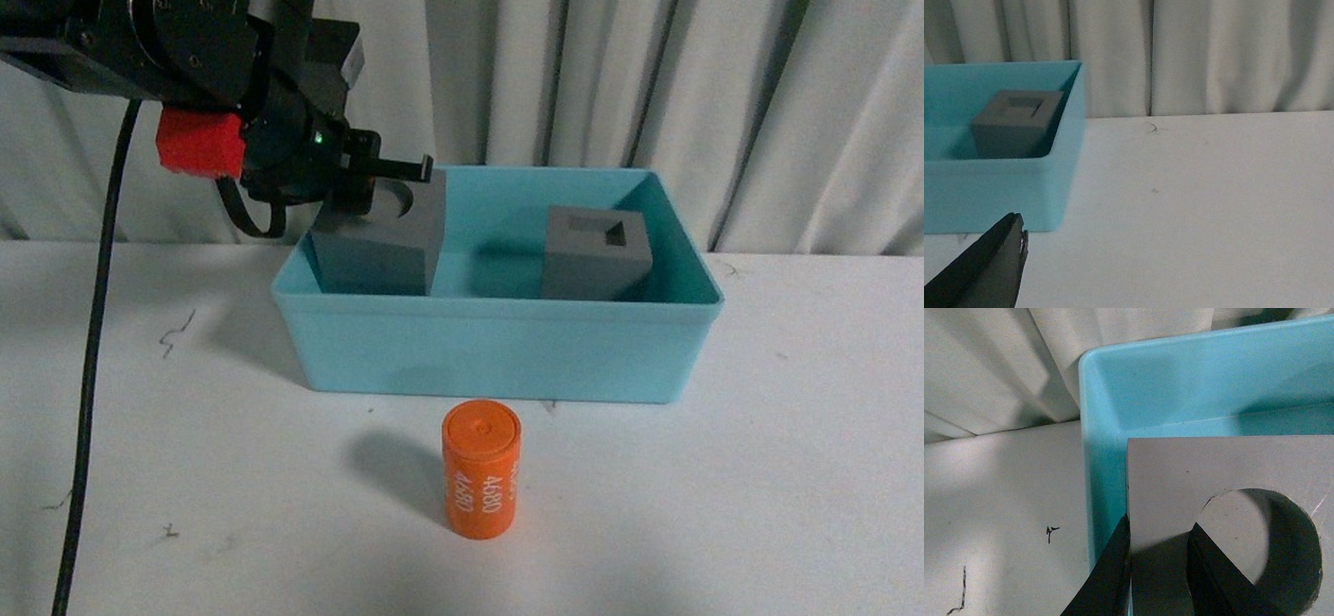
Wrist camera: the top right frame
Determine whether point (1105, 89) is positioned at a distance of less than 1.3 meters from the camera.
Yes
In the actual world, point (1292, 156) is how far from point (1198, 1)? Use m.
0.240 meters
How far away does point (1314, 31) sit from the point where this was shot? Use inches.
22.4 inches
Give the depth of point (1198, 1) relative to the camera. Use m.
0.529 meters
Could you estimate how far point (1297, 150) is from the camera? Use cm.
57.1 centimeters
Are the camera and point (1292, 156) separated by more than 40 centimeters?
Yes
